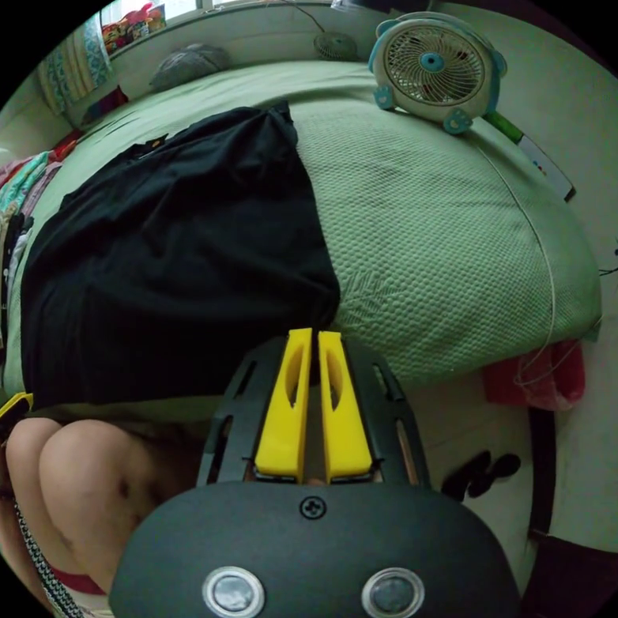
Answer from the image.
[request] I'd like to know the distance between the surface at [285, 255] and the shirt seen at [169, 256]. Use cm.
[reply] Best guess: 12.7 centimeters.
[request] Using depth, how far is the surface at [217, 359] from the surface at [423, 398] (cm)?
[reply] 67.9 centimeters
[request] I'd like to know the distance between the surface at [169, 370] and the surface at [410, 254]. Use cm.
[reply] Roughly 27.5 centimeters.
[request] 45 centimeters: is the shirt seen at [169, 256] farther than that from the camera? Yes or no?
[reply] no
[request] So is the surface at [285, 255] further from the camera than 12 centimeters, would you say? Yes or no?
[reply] yes
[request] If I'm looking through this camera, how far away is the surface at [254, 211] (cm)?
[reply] About 22.2 centimeters from the camera.
